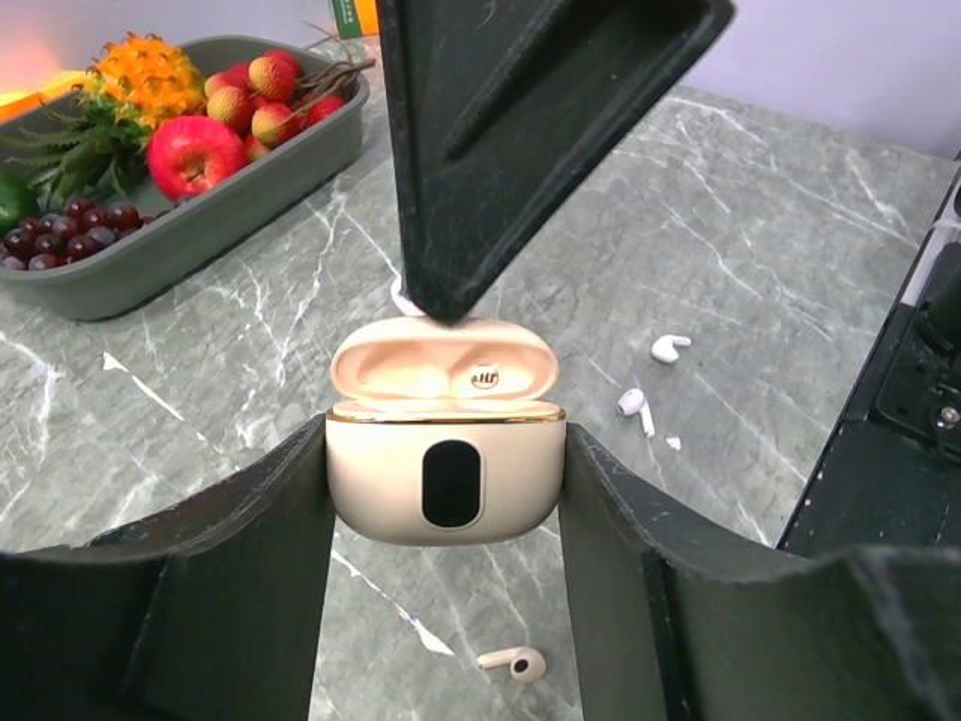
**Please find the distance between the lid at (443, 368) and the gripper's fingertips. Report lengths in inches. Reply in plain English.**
I'd put it at 0.9 inches.

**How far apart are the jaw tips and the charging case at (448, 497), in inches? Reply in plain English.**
That's about 1.2 inches.

